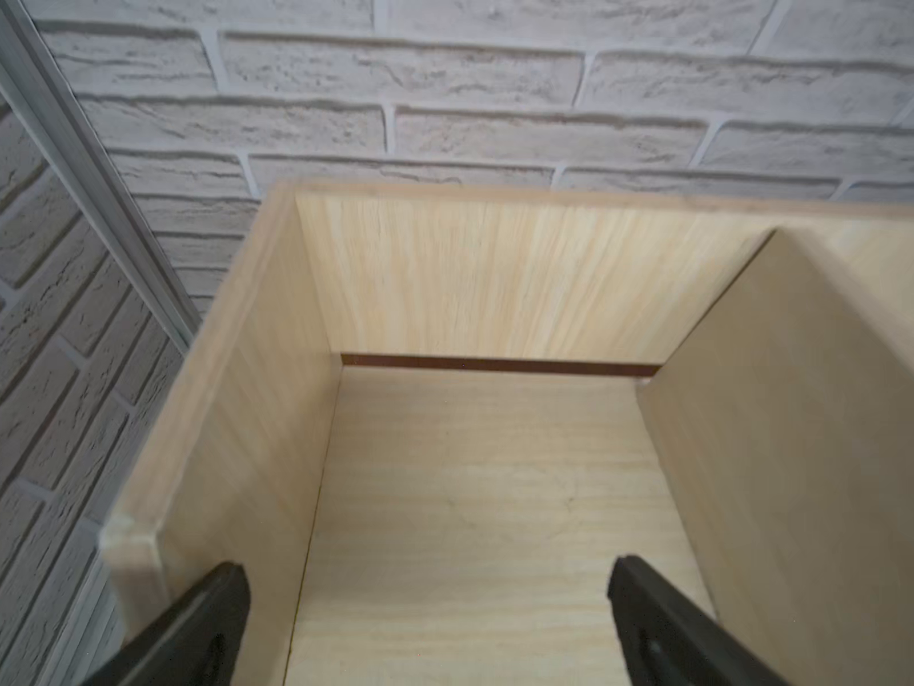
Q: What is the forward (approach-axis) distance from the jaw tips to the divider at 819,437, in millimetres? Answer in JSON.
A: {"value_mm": 44}
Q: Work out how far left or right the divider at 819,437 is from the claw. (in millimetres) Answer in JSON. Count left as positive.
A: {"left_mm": -135}
